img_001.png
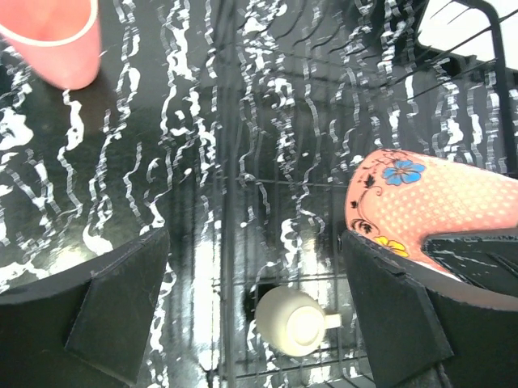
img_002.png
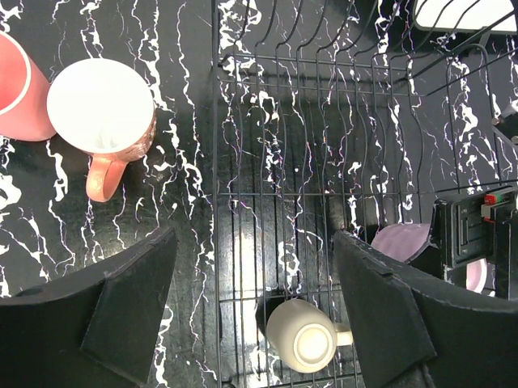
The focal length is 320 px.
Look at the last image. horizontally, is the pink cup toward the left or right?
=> left
